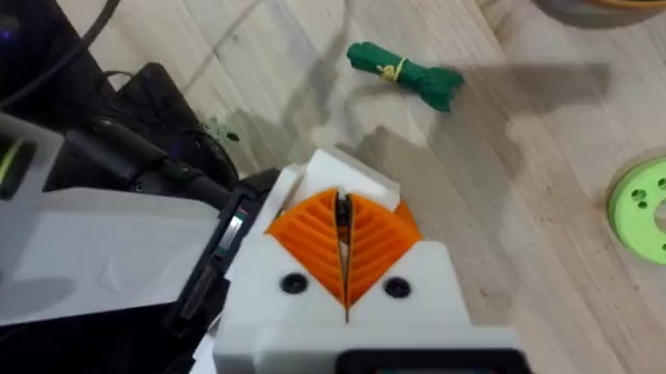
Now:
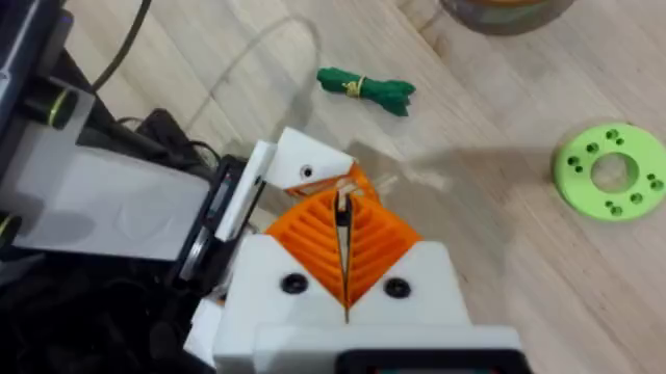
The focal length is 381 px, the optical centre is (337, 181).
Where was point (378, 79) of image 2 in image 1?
[421, 64]
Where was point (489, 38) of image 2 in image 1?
[567, 28]
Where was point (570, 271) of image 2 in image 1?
[600, 304]
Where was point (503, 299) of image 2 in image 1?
[520, 320]
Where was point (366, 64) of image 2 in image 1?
[408, 40]
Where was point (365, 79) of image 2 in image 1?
[406, 62]
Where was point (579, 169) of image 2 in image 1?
[642, 205]
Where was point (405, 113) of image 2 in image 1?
[446, 108]
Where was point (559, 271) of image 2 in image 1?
[588, 302]
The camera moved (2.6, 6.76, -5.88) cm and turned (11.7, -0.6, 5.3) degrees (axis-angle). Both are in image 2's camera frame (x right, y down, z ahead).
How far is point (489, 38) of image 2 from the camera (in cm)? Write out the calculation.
In image 1: (567, 28)
Lens distortion: small
Corrected for the turn = (567, 28) rotated by (-11.7, 0.6, -5.3) degrees = (547, 93)
Disparity in x = 547 - 489 = 58 px
Pixels from centre = 547 - 337 = 210 px
Depth = (focal length × move right - pixels from centre × move ahead) / disparity = (381 × 2.6 - 210 × (-5.88)) / 58 = (990.6 - (-1234.8)) / 58 = 2225.4 / 58 = 38.4 cm
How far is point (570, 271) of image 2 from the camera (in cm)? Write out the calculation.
In image 1: (600, 304)
Lens distortion: small
Corrected for the turn = (600, 304) rotated by (-11.7, 0.6, -5.3) degrees = (644, 370)
Disparity in y = 370 - 271 = 99 px
Pixels from centre = 370 - 181 = 189 px
Depth = (focal length × move down - pixels from centre × move ahead) / disparity = (381 × 6.76 - 189 × (-5.88)) / 99 = (2575.56 - (-1111.32)) / 99 = 3686.88 / 99 = 37.2 cm
